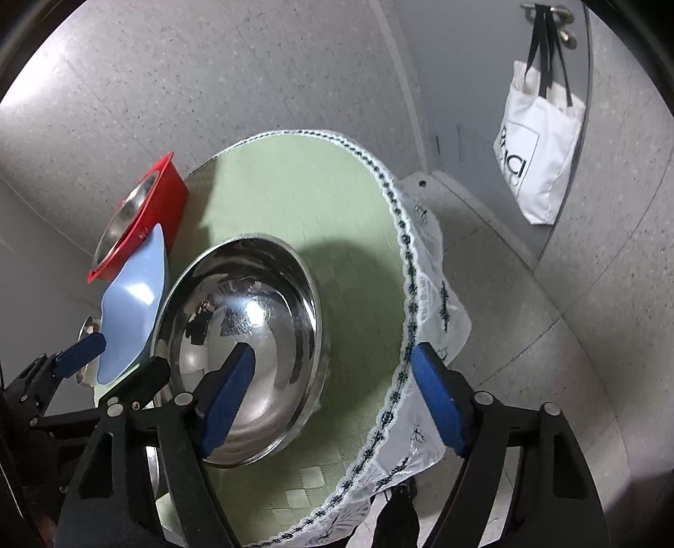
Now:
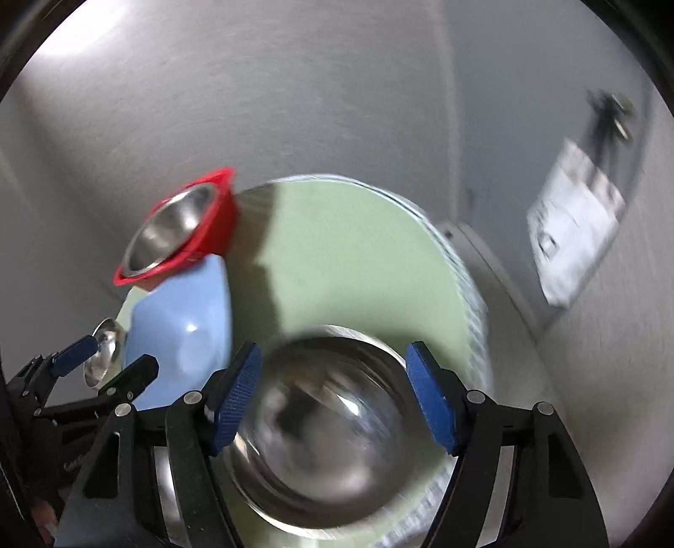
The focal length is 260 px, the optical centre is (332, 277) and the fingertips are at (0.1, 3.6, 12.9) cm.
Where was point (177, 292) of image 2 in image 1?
[133, 270]
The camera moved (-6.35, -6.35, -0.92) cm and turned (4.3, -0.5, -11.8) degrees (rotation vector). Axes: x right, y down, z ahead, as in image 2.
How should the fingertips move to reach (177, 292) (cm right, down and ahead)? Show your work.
Match in image 1: (133, 270)
Lens distortion: too large to triangulate
Depth by eye ≈ 29.4 cm
Right of the camera ≈ -20.1 cm
Down from the camera ≈ 2.0 cm
From the fingertips = (right, down, depth) - fingertips = (-20.1, 2.0, 29.4) - (0.1, 3.6, 12.9) = (-20.2, -1.6, 16.5) cm
If I closed now, would that point be between the fingertips? no
